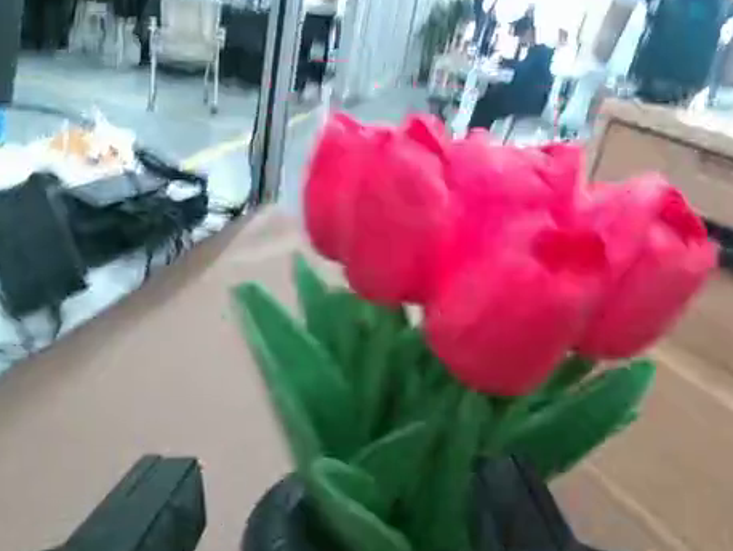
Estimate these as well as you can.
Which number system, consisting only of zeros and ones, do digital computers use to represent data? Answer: The binary system
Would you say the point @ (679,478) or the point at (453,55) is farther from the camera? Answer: the point at (453,55)
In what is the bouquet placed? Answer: In a black container
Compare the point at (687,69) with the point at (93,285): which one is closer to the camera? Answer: the point at (93,285)
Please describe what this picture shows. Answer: A bunch of pinkish-red tulips with green leaves stands in a dark container on a brown surface between two black gripper fingers, with a blurry indoor workspace behind it.
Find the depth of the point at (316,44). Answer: roughly 5.13 m
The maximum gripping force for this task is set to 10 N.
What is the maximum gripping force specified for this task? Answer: 10 N
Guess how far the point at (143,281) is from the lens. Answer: roughly 0.79 m
